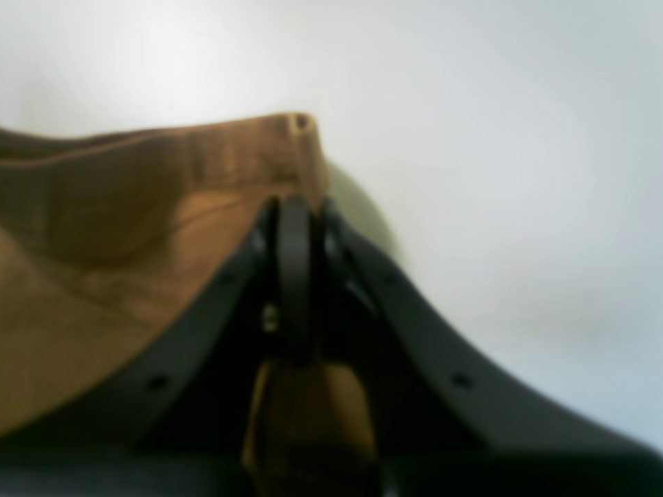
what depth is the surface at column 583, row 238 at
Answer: 123 millimetres
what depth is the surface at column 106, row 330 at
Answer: 123 millimetres
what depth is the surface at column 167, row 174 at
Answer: 121 millimetres
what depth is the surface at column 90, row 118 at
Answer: 130 millimetres
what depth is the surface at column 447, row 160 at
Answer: 126 millimetres
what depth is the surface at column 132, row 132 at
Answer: 124 millimetres
